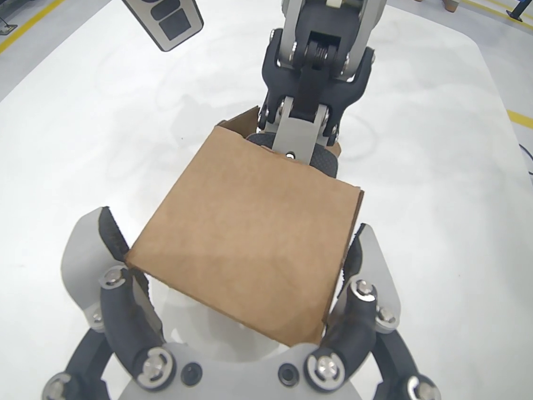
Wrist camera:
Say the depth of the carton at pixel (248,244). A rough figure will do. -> approx. 9 centimeters
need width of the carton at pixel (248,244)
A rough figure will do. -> approx. 8 centimeters
